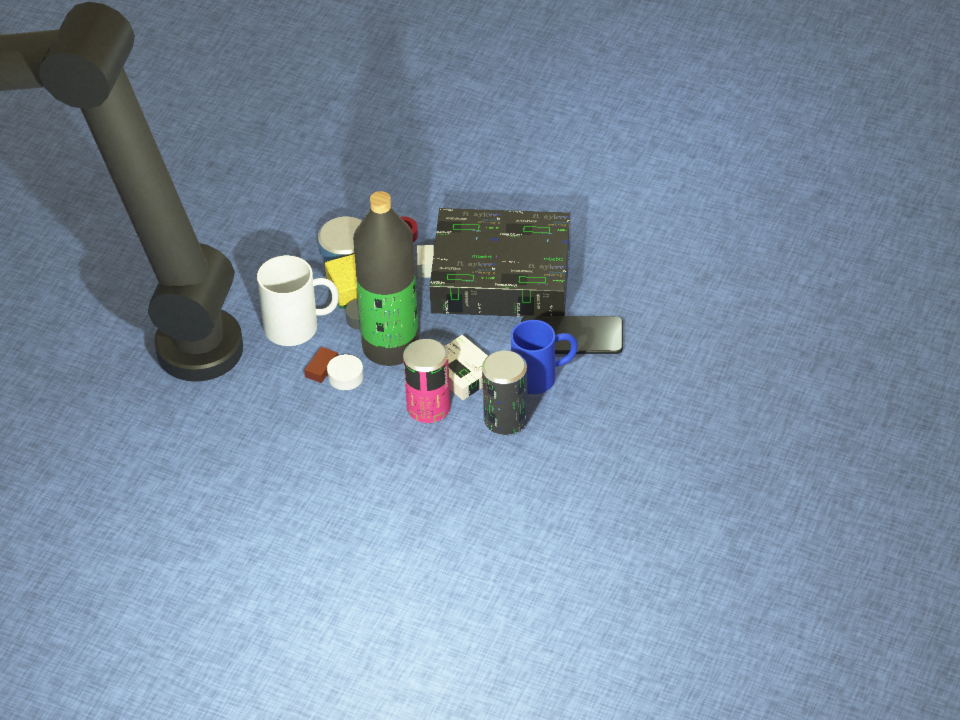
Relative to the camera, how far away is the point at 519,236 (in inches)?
172.47

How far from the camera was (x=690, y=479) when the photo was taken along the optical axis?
4112 millimetres

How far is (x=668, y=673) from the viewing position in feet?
12.707

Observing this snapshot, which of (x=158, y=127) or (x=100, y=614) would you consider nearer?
(x=100, y=614)

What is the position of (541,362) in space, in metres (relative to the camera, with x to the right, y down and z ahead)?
(0.092, 0.004, 4.187)

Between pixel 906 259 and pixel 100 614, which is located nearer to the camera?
pixel 100 614

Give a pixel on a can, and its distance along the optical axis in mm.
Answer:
(427, 380), 4126 mm

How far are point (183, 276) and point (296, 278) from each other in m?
0.232

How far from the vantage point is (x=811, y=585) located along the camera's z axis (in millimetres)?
3972

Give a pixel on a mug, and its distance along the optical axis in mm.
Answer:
[290,300], 4245 mm

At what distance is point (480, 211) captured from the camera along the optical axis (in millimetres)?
4421

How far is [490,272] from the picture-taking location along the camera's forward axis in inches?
170.40

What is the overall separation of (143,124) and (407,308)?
1.649 ft

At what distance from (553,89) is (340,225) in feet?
1.621

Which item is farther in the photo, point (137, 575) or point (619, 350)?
point (619, 350)

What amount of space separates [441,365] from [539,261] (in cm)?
31.3

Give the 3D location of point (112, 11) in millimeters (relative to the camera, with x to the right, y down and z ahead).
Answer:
(-512, -485, 3906)

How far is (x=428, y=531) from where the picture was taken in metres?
4.057

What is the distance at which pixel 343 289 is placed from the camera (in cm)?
434.1
